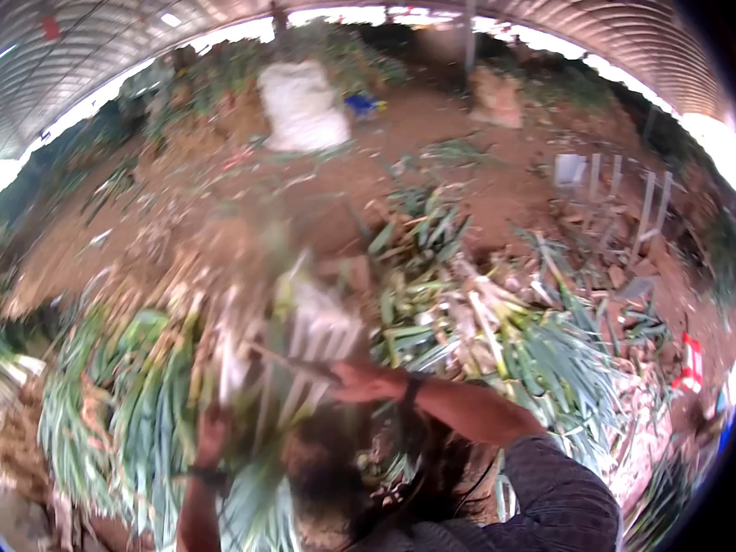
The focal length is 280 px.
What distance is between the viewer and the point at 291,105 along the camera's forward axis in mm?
1393

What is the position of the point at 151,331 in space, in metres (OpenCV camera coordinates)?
(-0.578, 0.160, 0.587)

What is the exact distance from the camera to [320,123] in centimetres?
171.8

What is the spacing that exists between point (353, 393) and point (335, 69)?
2375mm

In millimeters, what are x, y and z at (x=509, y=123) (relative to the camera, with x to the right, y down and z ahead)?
(1271, -1278, 1958)

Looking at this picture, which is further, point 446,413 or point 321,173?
point 321,173

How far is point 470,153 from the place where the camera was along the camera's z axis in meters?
1.77

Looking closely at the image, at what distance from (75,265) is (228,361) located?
201.8cm

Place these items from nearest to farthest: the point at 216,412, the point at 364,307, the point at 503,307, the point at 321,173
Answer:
the point at 216,412 → the point at 364,307 → the point at 503,307 → the point at 321,173

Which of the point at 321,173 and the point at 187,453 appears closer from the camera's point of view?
the point at 187,453

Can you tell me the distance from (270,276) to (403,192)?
3.161 feet

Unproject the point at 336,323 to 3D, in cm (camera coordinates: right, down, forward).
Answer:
(-7.5, 11.6, 68.4)

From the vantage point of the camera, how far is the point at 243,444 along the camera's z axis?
529 mm

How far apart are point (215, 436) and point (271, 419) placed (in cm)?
17.8

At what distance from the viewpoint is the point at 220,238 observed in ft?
2.68

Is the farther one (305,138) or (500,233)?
(305,138)

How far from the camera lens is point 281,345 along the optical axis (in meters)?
0.67

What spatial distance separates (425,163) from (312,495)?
1.73m

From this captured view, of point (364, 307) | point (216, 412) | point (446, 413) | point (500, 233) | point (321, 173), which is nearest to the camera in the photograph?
point (446, 413)

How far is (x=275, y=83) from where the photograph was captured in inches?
51.23

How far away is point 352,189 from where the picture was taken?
4.789ft

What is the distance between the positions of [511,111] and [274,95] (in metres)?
2.04

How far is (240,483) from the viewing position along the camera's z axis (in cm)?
41.1
